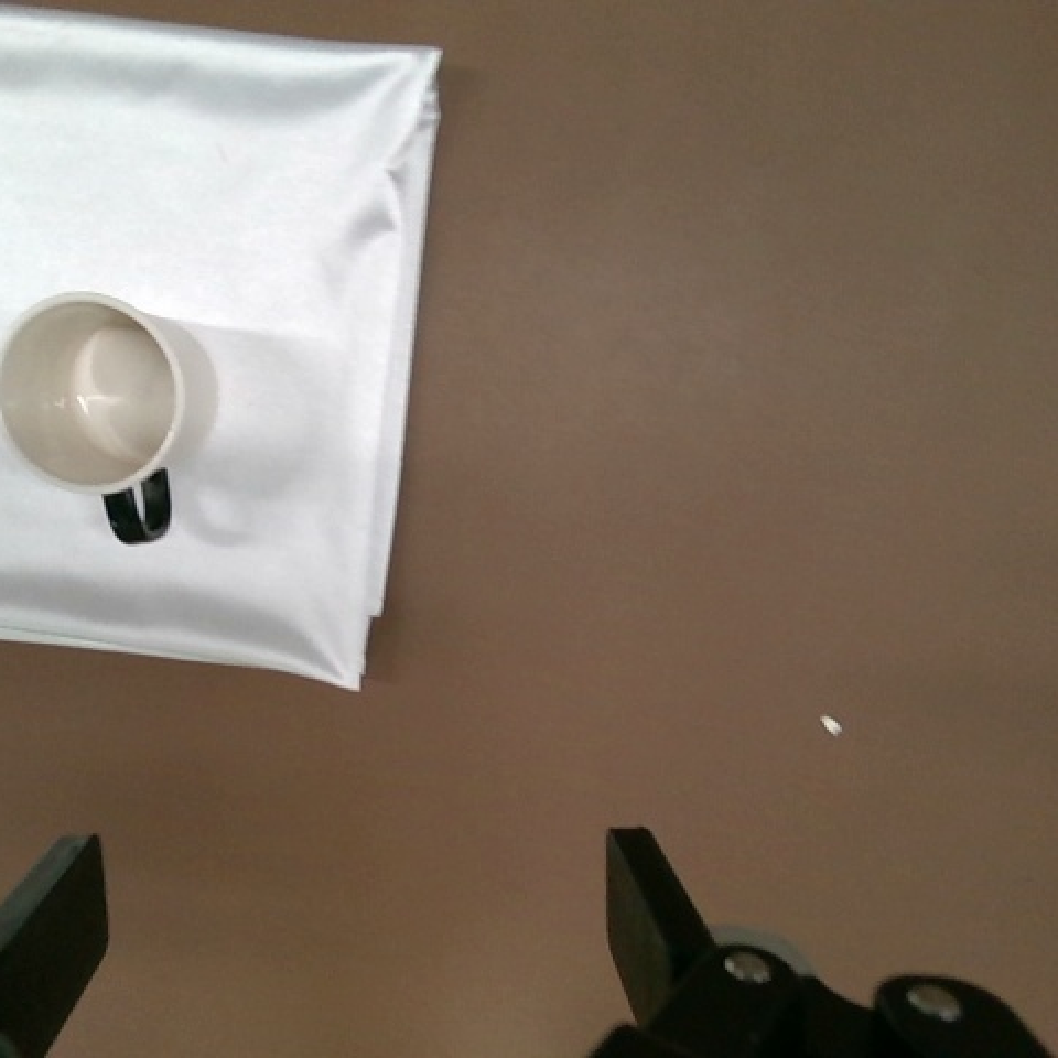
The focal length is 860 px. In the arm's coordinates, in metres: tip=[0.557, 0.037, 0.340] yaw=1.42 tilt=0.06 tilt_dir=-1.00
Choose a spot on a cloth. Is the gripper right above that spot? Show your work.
Cloth: pixel (283, 578)
Spot straight below the gripper: (418, 543)
Offset right in the image ~ -0.078 m
Offset up in the image ~ -0.018 m
Image right, in the arm's axes = (cos(yaw), sin(yaw)) = (cos(1.42), sin(1.42)) = (0.150, 0.989)
Image up, in the arm's axes = (-sin(yaw), cos(yaw)) = (-0.989, 0.150)
Move = offset right * image right + offset up * image up = -0.078 * (0.150, 0.989) + (-0.018) * (-0.989, 0.150) = (0.006, -0.080) m
Target = tip + move = (0.557, 0.037) + (0.006, -0.080) = (0.563, -0.043) m
Length of the move = sqrt(0.006**2 + (-0.080)**2) = 0.080 m
Lined up (within 0.02 m)? 0.080 >= 0.02, so no
